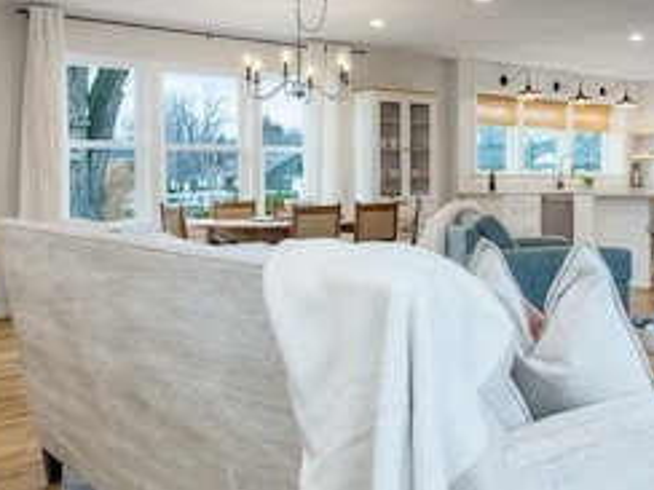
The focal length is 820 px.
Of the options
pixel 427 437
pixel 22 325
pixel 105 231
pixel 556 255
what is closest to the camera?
pixel 427 437

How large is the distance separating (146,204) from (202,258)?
551 centimetres

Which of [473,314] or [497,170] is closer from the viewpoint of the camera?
[473,314]

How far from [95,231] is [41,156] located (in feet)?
13.9

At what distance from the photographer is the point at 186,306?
183cm

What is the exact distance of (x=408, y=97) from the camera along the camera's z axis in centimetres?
834

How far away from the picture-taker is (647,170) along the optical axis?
10974 millimetres

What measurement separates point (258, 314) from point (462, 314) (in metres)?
0.49

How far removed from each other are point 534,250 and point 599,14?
3.30 m

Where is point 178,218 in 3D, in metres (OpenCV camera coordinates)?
(-0.96, -0.20, 5.67)

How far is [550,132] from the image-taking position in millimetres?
10037

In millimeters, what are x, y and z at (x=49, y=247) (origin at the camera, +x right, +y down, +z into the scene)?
(-810, -1, 2592)

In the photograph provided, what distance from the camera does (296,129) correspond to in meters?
7.90

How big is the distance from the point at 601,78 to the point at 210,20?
5844 millimetres

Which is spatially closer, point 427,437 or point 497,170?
point 427,437

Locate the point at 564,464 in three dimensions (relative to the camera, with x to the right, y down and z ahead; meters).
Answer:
(0.39, 0.36, 1.33)

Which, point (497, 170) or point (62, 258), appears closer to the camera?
point (62, 258)

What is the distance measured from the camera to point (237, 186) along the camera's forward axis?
7.60 metres

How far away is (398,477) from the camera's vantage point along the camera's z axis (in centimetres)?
115

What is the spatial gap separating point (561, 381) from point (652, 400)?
174 millimetres

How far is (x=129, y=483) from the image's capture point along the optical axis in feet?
7.82

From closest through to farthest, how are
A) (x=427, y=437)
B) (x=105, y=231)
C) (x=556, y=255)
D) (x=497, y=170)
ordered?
(x=427, y=437) < (x=105, y=231) < (x=556, y=255) < (x=497, y=170)

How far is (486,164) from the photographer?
9.40 m
